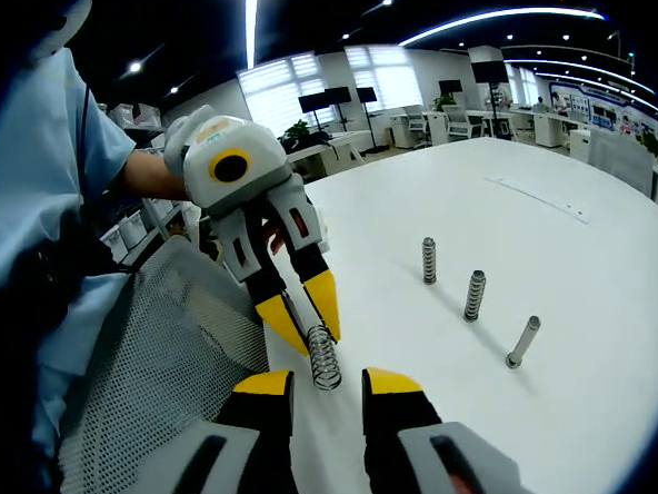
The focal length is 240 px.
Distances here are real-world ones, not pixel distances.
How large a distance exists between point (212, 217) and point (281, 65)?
473.7cm

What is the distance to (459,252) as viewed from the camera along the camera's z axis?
298 millimetres

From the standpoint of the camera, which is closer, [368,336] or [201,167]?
[201,167]

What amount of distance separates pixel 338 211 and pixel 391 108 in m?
4.762

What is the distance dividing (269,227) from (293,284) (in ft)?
0.504

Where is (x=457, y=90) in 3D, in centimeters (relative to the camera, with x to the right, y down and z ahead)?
(285.5, -356.6, 381.7)

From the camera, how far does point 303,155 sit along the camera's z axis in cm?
201.5

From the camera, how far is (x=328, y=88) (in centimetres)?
375.2

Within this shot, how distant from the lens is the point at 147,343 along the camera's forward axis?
16.2 cm

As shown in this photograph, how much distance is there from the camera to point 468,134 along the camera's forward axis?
2.658 metres

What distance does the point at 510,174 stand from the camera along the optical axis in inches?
18.80

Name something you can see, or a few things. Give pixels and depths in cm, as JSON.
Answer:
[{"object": "spring", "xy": [322, 356], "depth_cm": 12.6}]

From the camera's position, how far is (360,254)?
0.364 m

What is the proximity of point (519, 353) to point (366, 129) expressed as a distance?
4.795 metres

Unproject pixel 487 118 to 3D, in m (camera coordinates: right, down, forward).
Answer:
(2.287, -1.914, 2.457)

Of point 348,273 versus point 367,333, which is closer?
point 367,333

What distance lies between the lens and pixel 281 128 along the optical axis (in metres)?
3.926

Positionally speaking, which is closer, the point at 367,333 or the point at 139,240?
the point at 367,333
